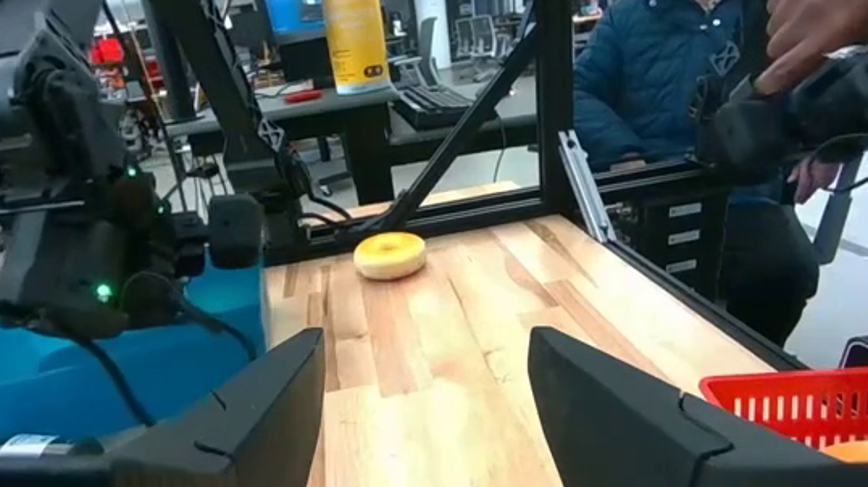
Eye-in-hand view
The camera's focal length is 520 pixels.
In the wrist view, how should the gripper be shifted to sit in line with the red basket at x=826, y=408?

Slide 0.22 meters to the right and 0.11 meters down.

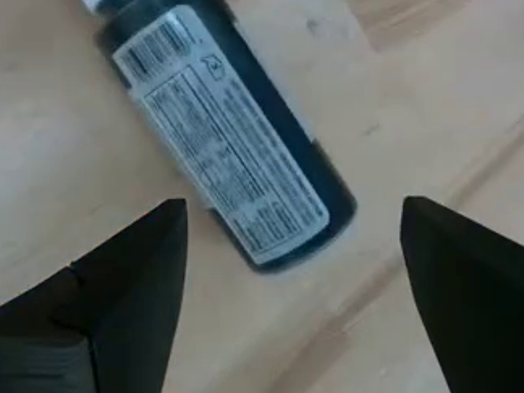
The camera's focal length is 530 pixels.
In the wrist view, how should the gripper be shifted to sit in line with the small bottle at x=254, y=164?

Slide 0.01 meters to the left and 0.01 meters up.

